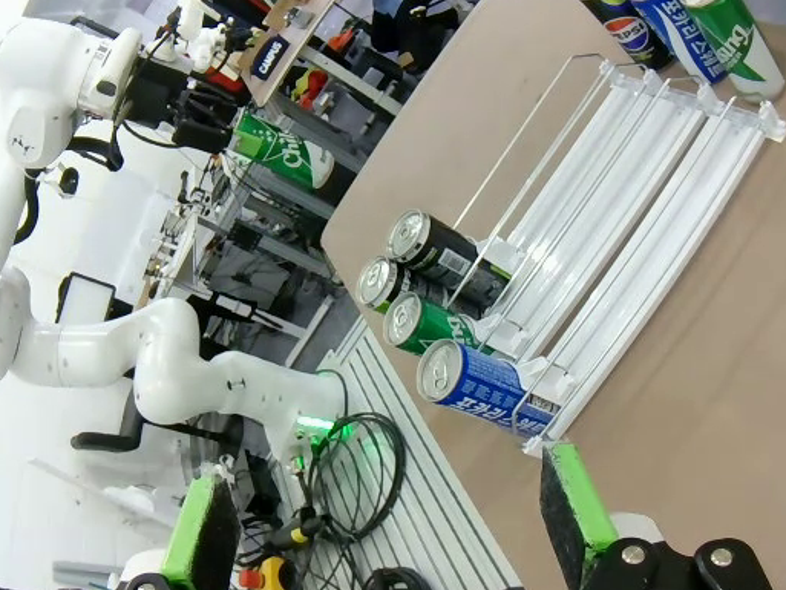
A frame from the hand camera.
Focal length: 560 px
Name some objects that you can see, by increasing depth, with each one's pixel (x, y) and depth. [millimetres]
1. blue soda can: [457, 376], 419 mm
2. black soda can: [434, 250], 531 mm

